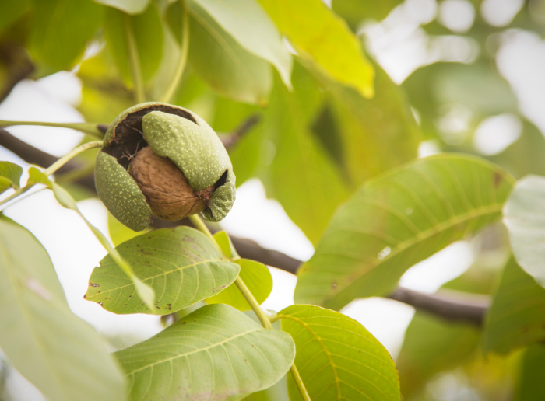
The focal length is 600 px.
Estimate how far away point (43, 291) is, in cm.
16.6
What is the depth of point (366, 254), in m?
0.287
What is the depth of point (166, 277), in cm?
20.6
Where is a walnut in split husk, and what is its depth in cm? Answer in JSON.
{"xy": [163, 168], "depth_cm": 20.4}
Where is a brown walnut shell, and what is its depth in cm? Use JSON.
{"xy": [167, 186], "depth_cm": 20.3}
